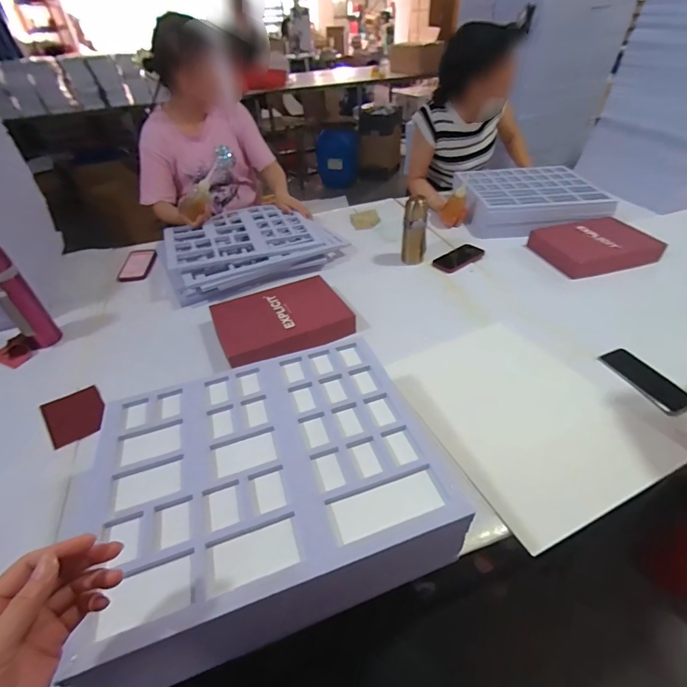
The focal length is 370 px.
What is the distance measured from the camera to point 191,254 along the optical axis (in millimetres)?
1077

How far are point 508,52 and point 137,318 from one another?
1452 mm

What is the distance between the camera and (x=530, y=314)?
1.005 meters

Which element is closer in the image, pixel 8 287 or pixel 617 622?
pixel 8 287

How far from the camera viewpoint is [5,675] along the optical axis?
0.783 feet

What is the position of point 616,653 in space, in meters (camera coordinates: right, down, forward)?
(0.737, 0.837, 1.003)

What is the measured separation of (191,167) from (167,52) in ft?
1.152

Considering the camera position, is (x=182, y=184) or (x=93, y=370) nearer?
(x=93, y=370)

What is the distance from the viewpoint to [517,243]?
123.6 cm

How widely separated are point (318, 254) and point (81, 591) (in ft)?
3.132

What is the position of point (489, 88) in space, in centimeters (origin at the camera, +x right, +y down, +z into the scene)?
(51.8, -90.6, 132.2)

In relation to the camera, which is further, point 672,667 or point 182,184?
point 182,184

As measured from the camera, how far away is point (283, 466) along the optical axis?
0.478 meters

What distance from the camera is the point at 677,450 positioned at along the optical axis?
0.613 meters

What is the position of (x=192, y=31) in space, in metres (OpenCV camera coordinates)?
(-0.487, -1.006, 1.199)

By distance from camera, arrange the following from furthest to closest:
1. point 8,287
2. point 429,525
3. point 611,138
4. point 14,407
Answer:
point 611,138 > point 14,407 > point 8,287 > point 429,525

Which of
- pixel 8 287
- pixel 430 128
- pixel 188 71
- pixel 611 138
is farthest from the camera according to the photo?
pixel 611 138

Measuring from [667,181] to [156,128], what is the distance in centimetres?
201.1

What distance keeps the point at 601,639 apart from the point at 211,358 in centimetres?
123.8

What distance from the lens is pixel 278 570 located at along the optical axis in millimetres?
384

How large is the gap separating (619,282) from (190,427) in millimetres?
1172

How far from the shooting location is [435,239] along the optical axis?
1185 mm

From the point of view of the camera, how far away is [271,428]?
1.738ft
